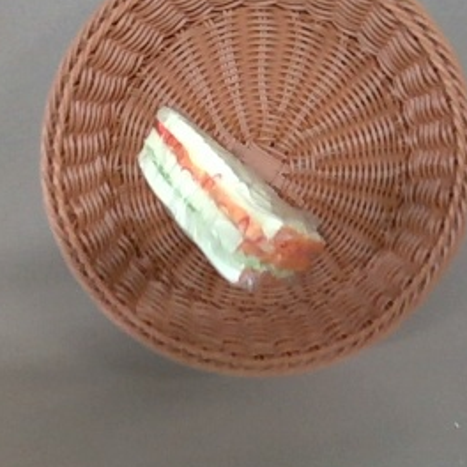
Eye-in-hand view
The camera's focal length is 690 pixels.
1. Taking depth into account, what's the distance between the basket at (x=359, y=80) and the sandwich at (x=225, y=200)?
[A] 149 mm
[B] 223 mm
A
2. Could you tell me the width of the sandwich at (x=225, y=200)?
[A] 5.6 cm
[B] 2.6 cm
A
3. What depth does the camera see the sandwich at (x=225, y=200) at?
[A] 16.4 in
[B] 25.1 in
A
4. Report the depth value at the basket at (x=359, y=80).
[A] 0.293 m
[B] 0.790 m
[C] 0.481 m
C
